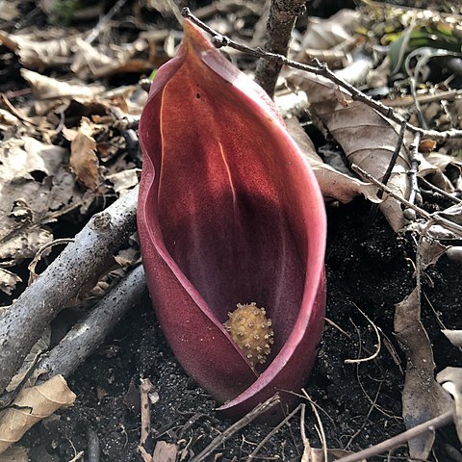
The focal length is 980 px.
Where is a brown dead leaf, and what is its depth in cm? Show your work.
Location: (418, 374)
Opposite edges: (410, 294), (427, 455)
Apparent size = √((427 − 410)² + (455 − 294)²) = 162 px
True size ≈ 4.8 cm
Distance = focal length × true size ÷ apparent size = 980 × 4.8 ÷ 162 = 29.0 cm
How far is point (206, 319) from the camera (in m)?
0.275
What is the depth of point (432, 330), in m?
0.307
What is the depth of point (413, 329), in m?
0.296
